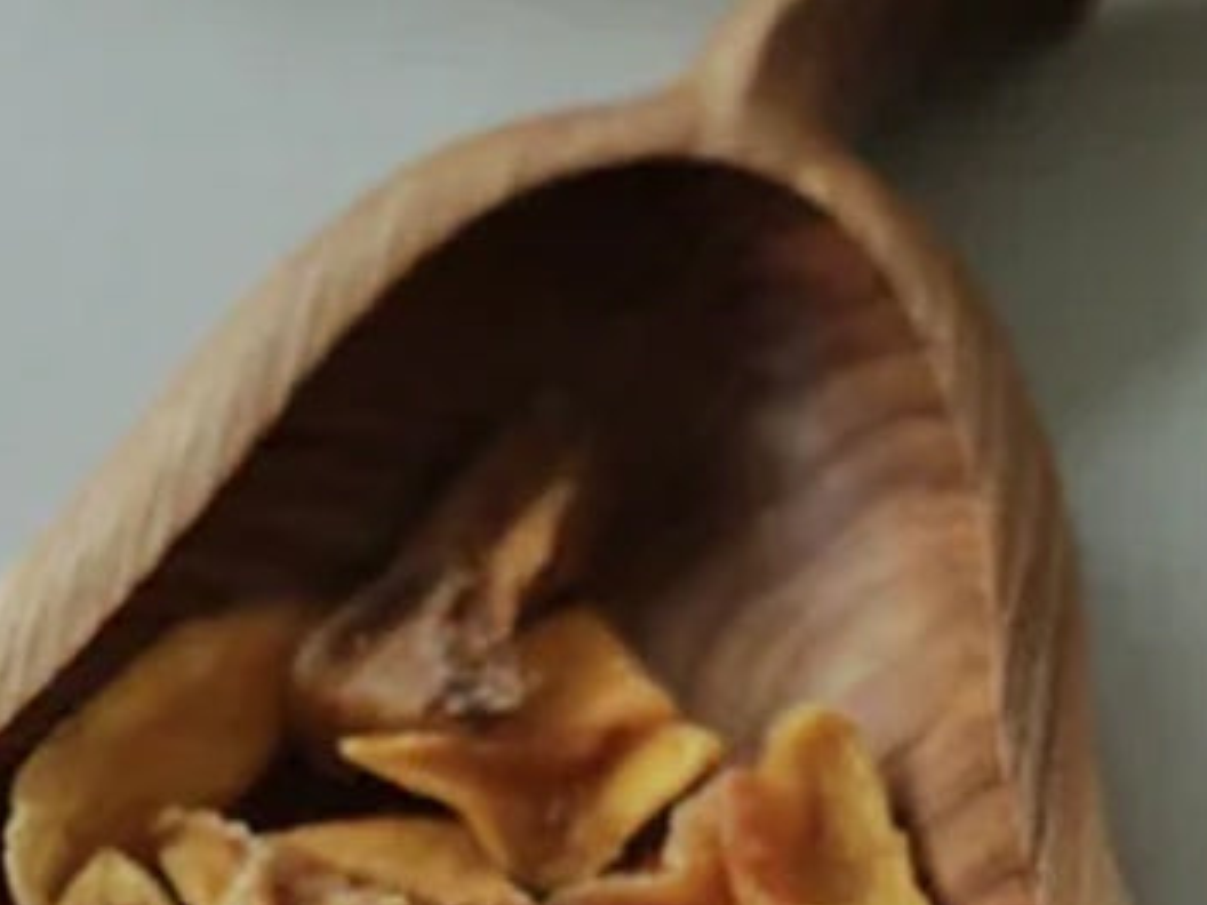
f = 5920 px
How much distance separates the camera from the pale yellow fruit piece located at (152,745)?
438mm
Actual length of the pale yellow fruit piece located at (152,745), please.
30mm
